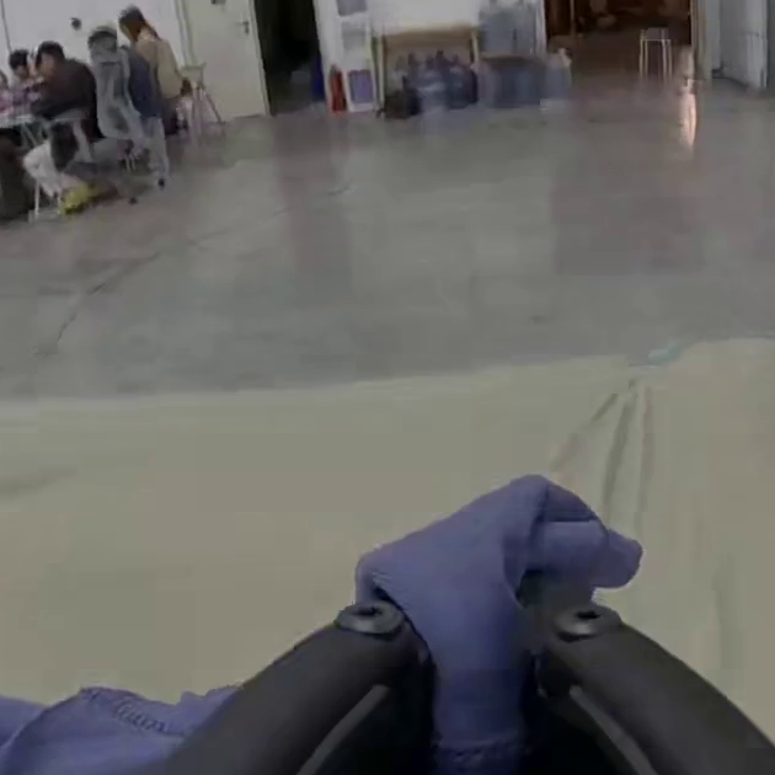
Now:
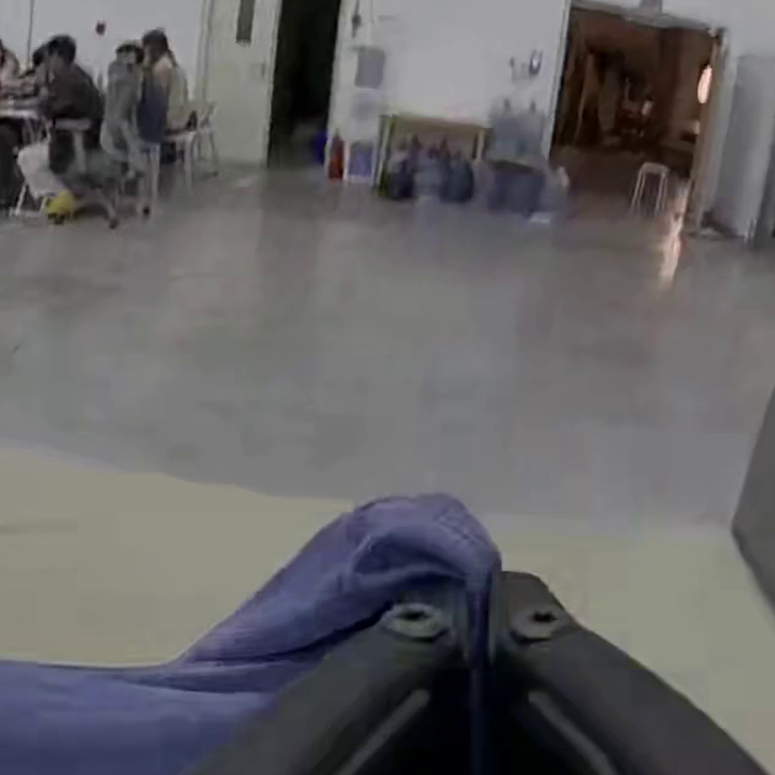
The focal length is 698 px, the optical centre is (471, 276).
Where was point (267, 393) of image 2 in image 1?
[311, 318]
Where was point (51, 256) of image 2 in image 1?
[77, 246]
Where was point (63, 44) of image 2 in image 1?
[50, 50]
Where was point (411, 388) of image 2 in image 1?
[451, 283]
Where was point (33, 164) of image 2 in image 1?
[40, 165]
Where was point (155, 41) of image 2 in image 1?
[131, 20]
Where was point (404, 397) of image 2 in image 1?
[446, 294]
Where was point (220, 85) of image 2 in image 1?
[206, 48]
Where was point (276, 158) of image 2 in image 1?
[277, 104]
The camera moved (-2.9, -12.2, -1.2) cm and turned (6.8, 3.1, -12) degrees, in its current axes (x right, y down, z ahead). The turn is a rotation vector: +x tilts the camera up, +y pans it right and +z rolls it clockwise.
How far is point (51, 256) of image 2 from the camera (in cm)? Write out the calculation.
Match in image 1: (77, 246)
Lens distortion: too large to triangulate
Depth by eye ≈ 353.5 cm
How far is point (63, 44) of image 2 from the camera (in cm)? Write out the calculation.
Match in image 1: (50, 50)
Lens distortion: too large to triangulate
Depth by eye ≈ 402.0 cm
